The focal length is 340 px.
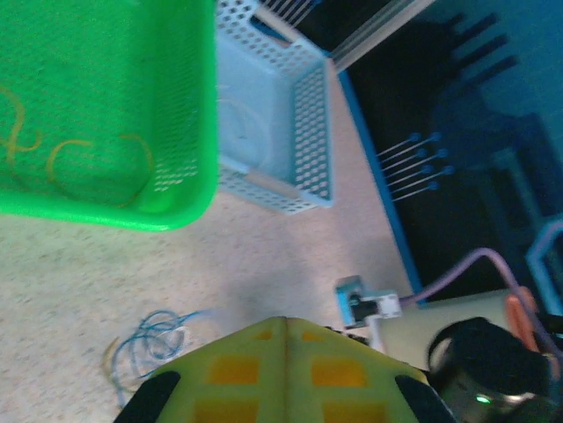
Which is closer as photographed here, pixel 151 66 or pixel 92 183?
pixel 92 183

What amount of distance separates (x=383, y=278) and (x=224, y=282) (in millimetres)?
347

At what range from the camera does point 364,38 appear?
75.0 cm

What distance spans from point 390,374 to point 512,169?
67.5 cm

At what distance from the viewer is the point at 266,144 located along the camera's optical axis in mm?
534

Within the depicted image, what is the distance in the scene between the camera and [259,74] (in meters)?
0.578

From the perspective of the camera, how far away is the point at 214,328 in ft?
1.265

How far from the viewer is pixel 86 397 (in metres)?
0.290

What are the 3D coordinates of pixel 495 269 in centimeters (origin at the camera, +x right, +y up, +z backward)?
(40.0, -10.9, -63.4)

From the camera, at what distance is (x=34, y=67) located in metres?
0.341

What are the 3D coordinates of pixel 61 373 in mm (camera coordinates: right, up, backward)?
(-184, -135, -283)

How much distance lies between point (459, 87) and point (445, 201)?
220 millimetres

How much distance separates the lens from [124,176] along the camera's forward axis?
1.205 ft

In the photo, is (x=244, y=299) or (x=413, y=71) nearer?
(x=244, y=299)

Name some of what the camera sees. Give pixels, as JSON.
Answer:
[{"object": "white cord", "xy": [238, 132]}, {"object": "yellowish cord", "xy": [53, 159]}]

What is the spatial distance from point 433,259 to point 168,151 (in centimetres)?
58.1

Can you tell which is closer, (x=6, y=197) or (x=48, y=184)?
(x=6, y=197)

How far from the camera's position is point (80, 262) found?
0.319 meters
